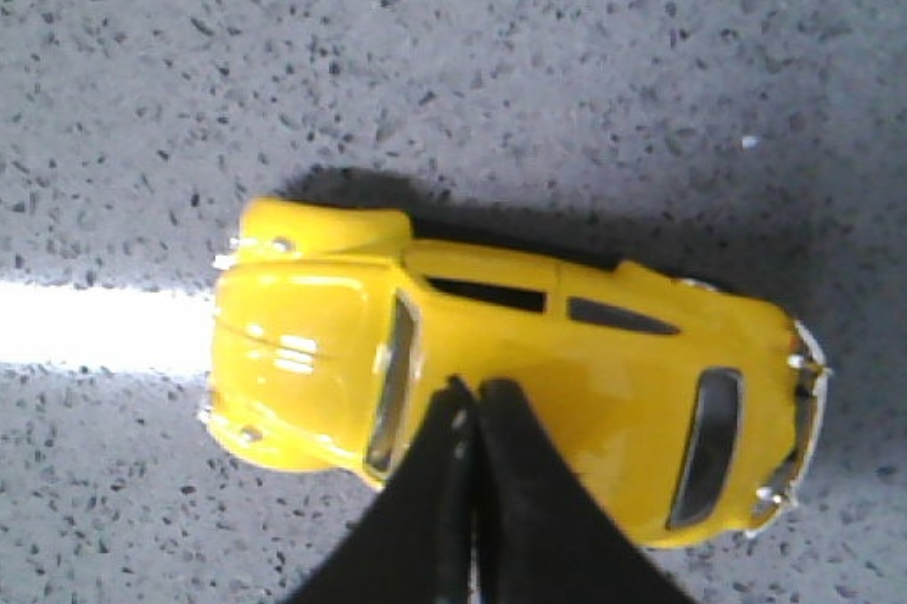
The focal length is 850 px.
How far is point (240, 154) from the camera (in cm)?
16.6
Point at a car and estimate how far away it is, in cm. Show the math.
Pixel: (678, 391)
Endpoints: (215, 315), (816, 438)
Size in the image = sqrt((816 - 215)^2 + (438 - 315)^2) = 613 px
True size: about 10.2 cm
Depth = focal length * true size / size in the image = 850 * 10.2 / 613 = 14.1 cm
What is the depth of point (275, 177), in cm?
16.6
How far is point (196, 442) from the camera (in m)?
0.17
